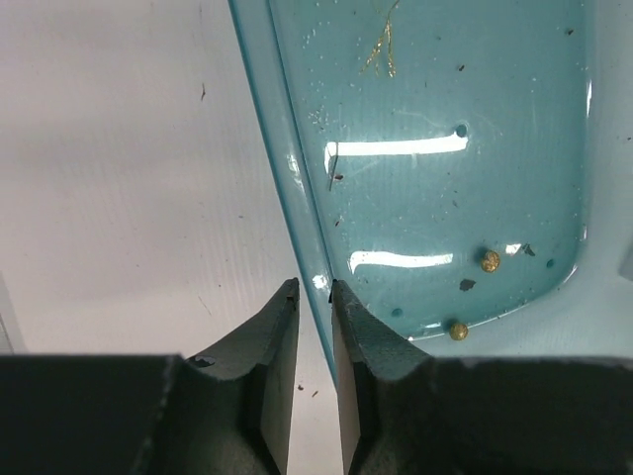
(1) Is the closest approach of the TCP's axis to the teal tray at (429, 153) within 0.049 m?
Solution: No
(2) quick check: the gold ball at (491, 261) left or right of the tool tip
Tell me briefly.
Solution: The lateral correction needed for the gold ball at (491, 261) is to the right.
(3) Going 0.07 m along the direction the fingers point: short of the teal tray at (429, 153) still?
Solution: Yes
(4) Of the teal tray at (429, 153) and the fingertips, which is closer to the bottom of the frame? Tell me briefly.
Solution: The fingertips are nearer the bottom of the frame than the teal tray at (429, 153).
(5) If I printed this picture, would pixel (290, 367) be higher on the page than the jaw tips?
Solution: No.
